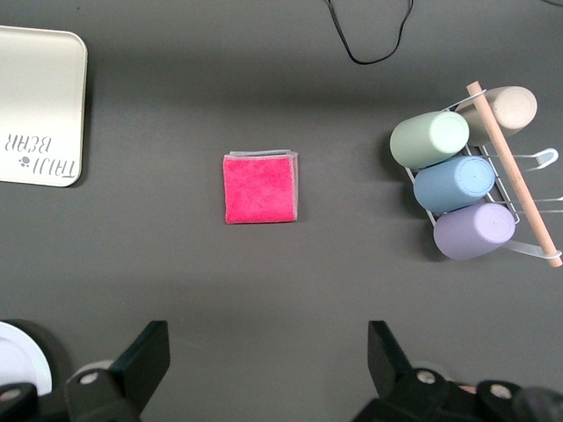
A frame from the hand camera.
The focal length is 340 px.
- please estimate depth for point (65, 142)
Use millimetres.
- 597 millimetres
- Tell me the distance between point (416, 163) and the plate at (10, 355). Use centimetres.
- 78.0 centimetres
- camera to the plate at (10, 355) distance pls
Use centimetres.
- 61.9 centimetres
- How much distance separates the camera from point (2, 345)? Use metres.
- 0.618 metres
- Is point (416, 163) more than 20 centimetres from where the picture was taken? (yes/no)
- yes
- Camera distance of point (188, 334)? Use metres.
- 0.612 metres
